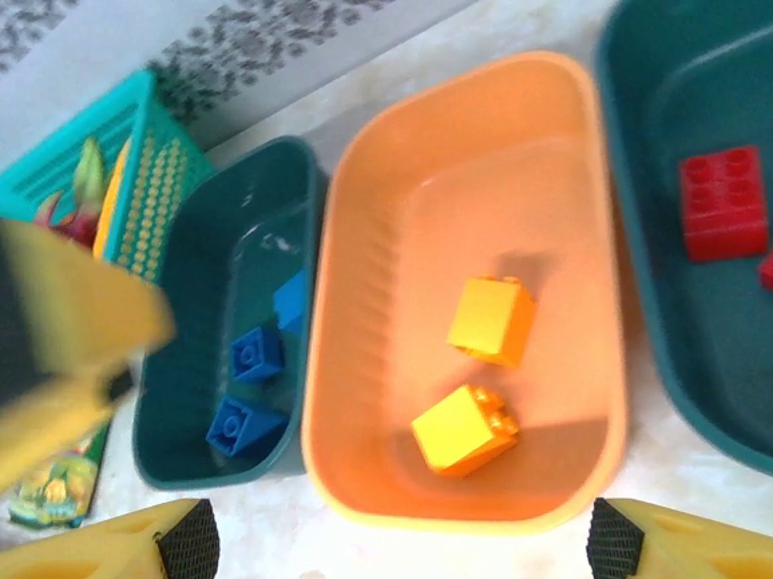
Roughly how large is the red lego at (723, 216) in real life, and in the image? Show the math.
True size: about 5.2 cm
Edge pixels: (716, 153), (729, 257)
Apparent size = sqrt((729 - 716)^2 + (257 - 153)^2) = 105 px
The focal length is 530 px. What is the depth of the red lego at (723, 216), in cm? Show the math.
Depth = focal length * true size / apparent size = 530 * 5.2 / 105 = 26.2 cm
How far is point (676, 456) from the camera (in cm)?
24.1
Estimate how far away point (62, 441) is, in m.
0.174
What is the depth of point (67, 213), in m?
0.548
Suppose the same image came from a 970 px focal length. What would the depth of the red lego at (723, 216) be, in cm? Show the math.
Depth = focal length * true size / apparent size = 970 * 5.2 / 105 = 48.0 cm
